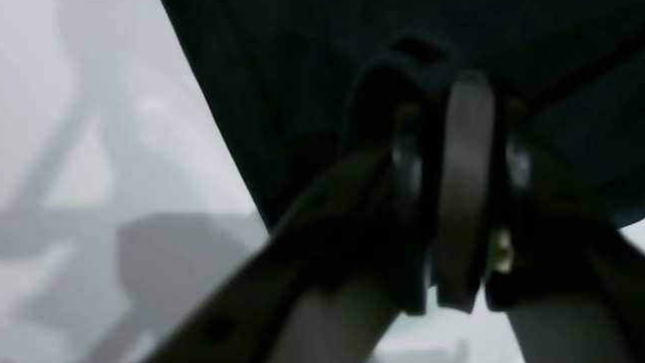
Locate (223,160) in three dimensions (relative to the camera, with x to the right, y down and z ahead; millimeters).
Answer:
(-39, -9, 244)

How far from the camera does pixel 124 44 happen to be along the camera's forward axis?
23.8cm

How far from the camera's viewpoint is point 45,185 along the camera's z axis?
0.24 m

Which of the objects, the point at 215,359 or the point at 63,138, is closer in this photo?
the point at 215,359

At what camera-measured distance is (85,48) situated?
9.37 inches

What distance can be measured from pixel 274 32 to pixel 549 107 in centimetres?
12.5

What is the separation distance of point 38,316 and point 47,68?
0.10m

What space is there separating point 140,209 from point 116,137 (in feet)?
0.10

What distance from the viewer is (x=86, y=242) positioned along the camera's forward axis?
0.810 feet

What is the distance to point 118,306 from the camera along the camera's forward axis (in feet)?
0.82

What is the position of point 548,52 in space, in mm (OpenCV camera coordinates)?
(107, -62, 243)

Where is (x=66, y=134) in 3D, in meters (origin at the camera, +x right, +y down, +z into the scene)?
(-0.097, -0.019, 0.242)

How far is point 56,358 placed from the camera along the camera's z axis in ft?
0.82

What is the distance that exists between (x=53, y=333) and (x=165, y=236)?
0.06 metres

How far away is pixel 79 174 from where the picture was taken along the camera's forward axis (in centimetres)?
24.4

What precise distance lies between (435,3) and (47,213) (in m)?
0.18

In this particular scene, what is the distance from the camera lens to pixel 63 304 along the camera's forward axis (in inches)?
9.83

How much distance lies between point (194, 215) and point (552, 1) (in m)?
0.19

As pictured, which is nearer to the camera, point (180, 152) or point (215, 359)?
point (215, 359)

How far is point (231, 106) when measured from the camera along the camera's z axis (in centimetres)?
23.9
